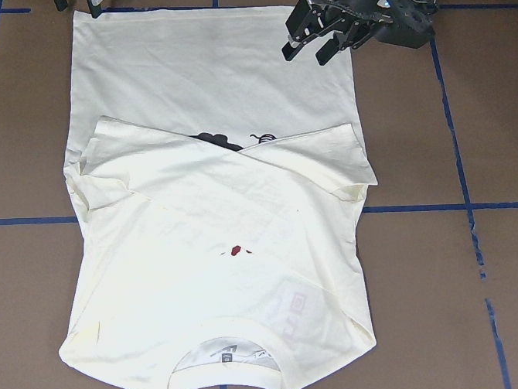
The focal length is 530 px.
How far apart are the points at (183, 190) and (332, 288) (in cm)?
27.1
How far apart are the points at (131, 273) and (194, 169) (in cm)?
18.6
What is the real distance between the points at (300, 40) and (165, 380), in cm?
49.2
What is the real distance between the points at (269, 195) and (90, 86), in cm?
36.2
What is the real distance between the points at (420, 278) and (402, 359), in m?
0.122
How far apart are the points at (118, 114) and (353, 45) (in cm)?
40.3
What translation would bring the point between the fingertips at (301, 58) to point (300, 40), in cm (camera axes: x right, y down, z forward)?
-0.7, -1.4, -5.8
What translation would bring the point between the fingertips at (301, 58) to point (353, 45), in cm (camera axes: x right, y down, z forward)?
7.2, -1.7, -1.2
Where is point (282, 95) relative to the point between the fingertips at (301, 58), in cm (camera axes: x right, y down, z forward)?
-1.9, 3.8, 16.0
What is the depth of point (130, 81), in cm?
92.2
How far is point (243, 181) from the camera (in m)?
0.849
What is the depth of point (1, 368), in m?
0.729
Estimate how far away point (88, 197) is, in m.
0.831
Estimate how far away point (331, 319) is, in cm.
77.5
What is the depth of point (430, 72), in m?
0.966
